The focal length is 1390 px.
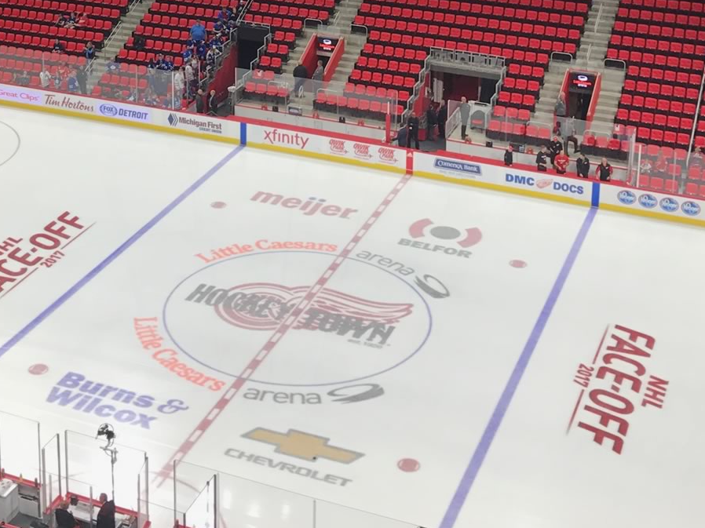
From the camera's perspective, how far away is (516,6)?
109 feet

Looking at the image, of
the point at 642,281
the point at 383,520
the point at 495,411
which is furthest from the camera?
the point at 642,281

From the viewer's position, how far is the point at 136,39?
34.0m

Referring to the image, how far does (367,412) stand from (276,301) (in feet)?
12.9

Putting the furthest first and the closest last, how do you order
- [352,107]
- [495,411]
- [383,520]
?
[352,107] > [495,411] > [383,520]

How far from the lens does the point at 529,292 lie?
24.9 metres

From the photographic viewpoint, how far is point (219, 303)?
23895 mm

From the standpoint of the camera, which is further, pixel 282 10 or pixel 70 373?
pixel 282 10

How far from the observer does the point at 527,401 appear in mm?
21376

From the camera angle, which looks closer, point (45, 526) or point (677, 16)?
point (45, 526)

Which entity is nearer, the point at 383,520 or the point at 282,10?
the point at 383,520

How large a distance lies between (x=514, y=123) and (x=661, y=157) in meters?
3.32

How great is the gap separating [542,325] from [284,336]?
4.39m

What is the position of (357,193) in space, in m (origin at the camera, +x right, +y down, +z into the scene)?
(0.10, -1.47, 28.97)

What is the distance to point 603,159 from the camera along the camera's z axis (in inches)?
1141

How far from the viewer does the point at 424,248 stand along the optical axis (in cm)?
2642

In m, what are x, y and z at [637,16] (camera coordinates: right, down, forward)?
(6.48, -5.65, 32.35)

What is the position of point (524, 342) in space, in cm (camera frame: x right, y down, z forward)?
(281, 129, 2313)

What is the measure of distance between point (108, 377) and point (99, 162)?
958 centimetres

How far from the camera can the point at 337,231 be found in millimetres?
26997

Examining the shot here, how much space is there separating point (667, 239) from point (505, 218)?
3.13m

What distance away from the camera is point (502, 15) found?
108 feet

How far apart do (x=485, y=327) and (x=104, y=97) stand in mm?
12665
